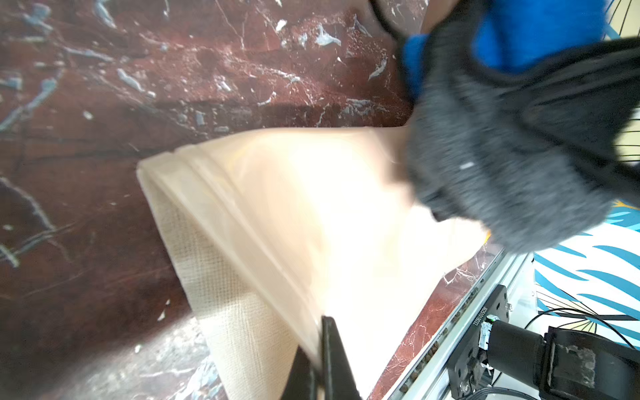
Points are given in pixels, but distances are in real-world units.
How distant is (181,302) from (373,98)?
0.203 meters

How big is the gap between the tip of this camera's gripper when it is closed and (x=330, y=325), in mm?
12

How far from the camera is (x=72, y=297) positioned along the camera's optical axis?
9.6 cm

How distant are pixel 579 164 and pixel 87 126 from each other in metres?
0.207

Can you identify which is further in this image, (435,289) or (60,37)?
(435,289)

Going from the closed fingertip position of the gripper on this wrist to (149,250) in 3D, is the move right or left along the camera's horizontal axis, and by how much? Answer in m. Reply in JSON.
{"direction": "left", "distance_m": 0.084}

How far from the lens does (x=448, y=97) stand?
10.5 cm

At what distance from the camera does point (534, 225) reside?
0.097 metres

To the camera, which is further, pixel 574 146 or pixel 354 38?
pixel 354 38

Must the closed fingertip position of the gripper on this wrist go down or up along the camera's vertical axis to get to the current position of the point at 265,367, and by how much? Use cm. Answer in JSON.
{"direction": "down", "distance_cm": 3.7}

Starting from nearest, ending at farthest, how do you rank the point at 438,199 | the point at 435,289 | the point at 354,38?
the point at 438,199 → the point at 354,38 → the point at 435,289

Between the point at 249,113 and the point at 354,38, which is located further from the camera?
the point at 354,38

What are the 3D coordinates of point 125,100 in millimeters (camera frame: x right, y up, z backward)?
(-91, 44, -105)

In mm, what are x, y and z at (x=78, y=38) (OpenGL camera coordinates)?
(-103, 65, -96)

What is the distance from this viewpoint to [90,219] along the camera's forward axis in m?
0.099

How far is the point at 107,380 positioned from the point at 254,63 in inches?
6.76

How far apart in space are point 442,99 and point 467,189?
41 millimetres

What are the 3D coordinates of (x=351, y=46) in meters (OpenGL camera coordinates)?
(0.028, 0.120, -0.188)

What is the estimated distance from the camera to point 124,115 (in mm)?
105

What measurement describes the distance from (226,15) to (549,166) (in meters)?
0.177

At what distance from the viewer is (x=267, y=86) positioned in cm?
14.5

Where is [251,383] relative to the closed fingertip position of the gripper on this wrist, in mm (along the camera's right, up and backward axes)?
(-37, -44, -28)

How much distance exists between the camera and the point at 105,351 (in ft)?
0.334

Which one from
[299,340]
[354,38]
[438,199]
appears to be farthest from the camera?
[354,38]

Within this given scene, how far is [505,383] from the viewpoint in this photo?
13.87 inches

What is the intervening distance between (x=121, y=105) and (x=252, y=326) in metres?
0.119

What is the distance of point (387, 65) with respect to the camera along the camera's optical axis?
215 mm
